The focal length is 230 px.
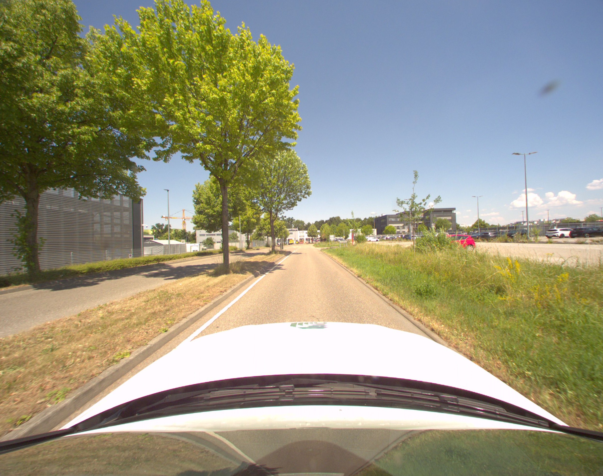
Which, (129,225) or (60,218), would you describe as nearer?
(60,218)

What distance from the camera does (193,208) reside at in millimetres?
23457

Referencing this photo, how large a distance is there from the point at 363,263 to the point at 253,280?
5.60 m

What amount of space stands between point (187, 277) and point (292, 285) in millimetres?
3964

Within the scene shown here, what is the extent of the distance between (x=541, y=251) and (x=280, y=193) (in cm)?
2038

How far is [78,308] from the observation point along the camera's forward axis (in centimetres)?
524

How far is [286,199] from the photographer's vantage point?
23.6 metres

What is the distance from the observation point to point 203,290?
637 centimetres

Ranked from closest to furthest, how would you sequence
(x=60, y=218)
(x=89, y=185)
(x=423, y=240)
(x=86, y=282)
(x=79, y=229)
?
(x=86, y=282) → (x=89, y=185) → (x=423, y=240) → (x=60, y=218) → (x=79, y=229)

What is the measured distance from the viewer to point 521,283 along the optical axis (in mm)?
4237

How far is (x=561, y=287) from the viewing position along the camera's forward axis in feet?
13.6

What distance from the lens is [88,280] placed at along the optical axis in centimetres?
872

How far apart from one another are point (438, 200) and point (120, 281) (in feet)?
48.4

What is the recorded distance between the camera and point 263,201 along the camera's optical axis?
63.4 ft

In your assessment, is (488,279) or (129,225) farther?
(129,225)

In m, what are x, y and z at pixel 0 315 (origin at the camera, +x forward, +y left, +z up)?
(4.71, 6.37, -1.63)

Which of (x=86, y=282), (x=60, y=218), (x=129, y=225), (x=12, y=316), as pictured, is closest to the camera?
(x=12, y=316)

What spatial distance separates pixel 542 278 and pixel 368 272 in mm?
4871

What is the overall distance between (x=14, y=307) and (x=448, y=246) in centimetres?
1807

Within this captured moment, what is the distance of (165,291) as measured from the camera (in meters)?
6.25

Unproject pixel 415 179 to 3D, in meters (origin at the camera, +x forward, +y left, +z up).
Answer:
(12.53, -6.07, 3.13)

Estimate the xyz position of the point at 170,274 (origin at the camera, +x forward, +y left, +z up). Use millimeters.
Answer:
(10199, 6095, -1693)
